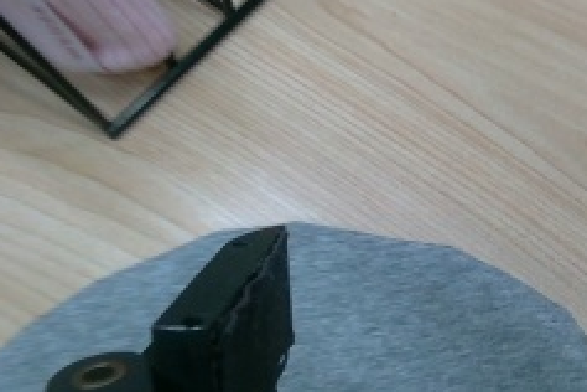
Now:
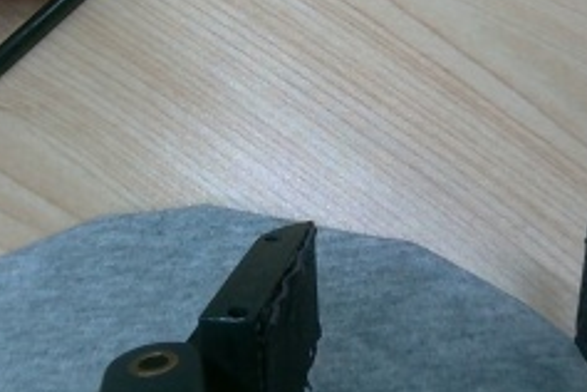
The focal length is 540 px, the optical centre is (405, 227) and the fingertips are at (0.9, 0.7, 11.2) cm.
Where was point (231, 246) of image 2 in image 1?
[319, 251]
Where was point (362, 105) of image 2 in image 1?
[405, 149]
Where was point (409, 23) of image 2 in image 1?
[436, 89]
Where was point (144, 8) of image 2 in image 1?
[235, 77]
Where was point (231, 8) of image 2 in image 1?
[301, 77]
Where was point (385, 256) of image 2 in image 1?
[431, 257]
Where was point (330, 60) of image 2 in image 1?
[379, 116]
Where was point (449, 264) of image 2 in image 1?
[478, 261]
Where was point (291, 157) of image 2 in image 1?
[353, 187]
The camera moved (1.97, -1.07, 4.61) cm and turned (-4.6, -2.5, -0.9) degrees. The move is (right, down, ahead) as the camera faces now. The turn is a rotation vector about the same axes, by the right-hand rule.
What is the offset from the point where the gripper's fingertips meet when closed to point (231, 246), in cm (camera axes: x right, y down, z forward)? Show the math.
Match in image 1: (319, 251)
Lens distortion: small
Without the rotation = (319, 251) rotated by (4.6, 2.5, 0.9) degrees = (343, 206)
Shift in x = 343 − 231 = 112 px
Pixels from centre = 343 − 405 = -62 px
Depth = (focal length × move right − pixels from centre × move ahead) / shift = (540 × 1.97 − (-62) × 4.61) / 112 = (1063.8 − (-285.82)) / 112 = 1349.62 / 112 = 12.1 cm
Right of the camera = (x − centre x) × depth / focal length = (231 − 405) × 12.1 / 540 = -3.9 cm
Down from the camera = (y − centre y) × depth / focal length = (246 − 227) × 12.1 / 540 = 0.4 cm
Offset = (right, down, depth) − fingertips = (-3.9, 0.4, 12.1) − (0.9, 0.7, 11.2) = (-4.8, -0.3, 0.9) cm
Would the fingertips close on that exact spot? maybe
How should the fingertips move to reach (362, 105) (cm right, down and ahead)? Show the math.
Match in image 1: (405, 149)
Lens distortion: small
Without the rotation = (405, 149) rotated by (4.6, 2.5, 0.9) degrees = (430, 104)
Shift in x = 430 − 362 = 68 px
Pixels from centre = 430 − 405 = 25 px
Depth = (focal length × move right − pixels from centre × move ahead) / shift = (540 × 1.97 − 25 × 4.61) / 68 = (1063.8 − 115.25) / 68 = 948.55 / 68 = 13.9 cm
Right of the camera = (x − centre x) × depth / focal length = (362 − 405) × 13.9 / 540 = -1.1 cm
Down from the camera = (y − centre y) × depth / focal length = (105 − 227) × 13.9 / 540 = -3.1 cm
Offset = (right, down, depth) − fingertips = (-1.1, -3.1, 13.9) − (0.9, 0.7, 11.2) = (-2.0, -3.8, 2.7) cm
Would the fingertips close on that exact spot? no
